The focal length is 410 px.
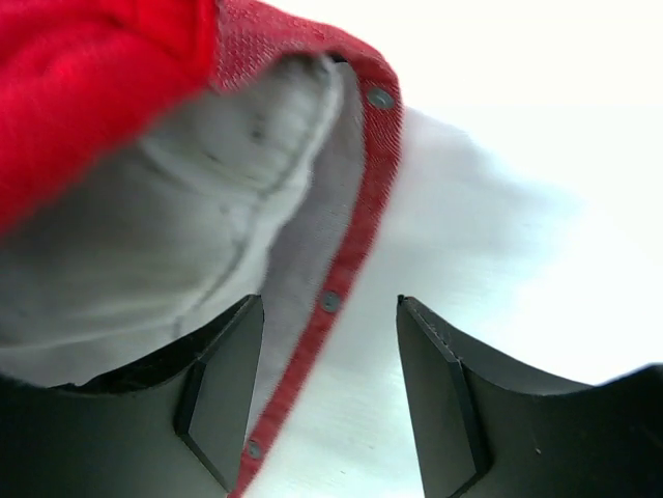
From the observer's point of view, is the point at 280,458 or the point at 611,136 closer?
the point at 611,136

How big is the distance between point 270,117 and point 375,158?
63mm

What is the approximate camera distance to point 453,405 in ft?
0.255

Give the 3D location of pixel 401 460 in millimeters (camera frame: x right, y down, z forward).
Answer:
(40, 115, 219)

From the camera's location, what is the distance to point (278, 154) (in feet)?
0.592

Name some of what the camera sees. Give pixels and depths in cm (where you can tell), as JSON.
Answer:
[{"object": "white pillow", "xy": [155, 228]}, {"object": "red hem", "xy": [358, 228], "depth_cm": 22.5}]

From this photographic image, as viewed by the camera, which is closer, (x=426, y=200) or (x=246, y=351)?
(x=246, y=351)

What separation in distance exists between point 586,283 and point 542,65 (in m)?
0.096

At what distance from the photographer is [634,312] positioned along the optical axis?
6.41 inches

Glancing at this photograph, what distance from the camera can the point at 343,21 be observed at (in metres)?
0.224

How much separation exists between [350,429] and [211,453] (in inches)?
6.47

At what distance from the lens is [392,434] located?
0.221 metres

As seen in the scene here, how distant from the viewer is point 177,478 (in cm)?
7.2

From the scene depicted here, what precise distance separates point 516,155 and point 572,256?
51 millimetres

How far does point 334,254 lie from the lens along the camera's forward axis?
234 millimetres

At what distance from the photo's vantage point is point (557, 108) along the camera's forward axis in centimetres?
17.4

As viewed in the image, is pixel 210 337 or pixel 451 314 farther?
pixel 451 314

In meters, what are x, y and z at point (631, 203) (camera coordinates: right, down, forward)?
(0.122, -0.017, 0.162)
